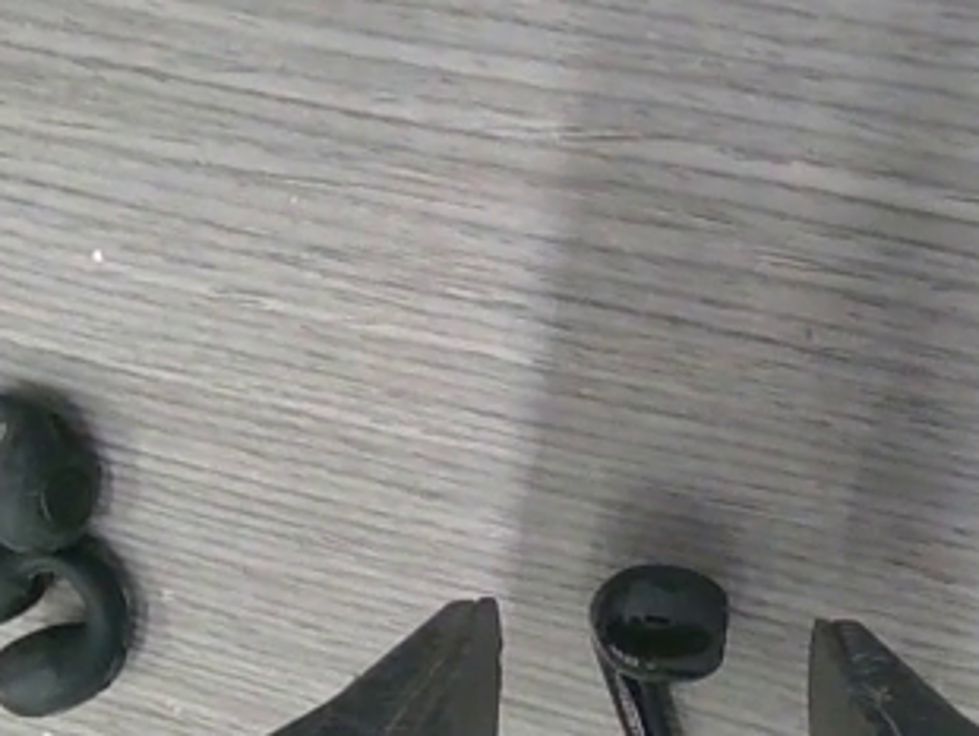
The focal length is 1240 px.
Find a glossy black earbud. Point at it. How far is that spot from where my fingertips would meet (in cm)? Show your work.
Where the fingertips would meet: at (647, 650), depth: about 14.9 cm
Glossy black earbud: at (11, 478), depth: about 16.4 cm
Forward = object depth - fingertip depth = 16.4 - 14.9 = 1.5 cm
Right of the fingertips: about -8.6 cm
Down from the fingertips: about -2.1 cm
Distance = sqrt(forward^2 + right^2 + down^2) = sqrt(1.5^2 + (-8.6)^2 + (-2.1)^2) = 9.0 cm
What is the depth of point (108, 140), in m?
0.163
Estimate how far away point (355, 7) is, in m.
0.151
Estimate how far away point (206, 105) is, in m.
0.159
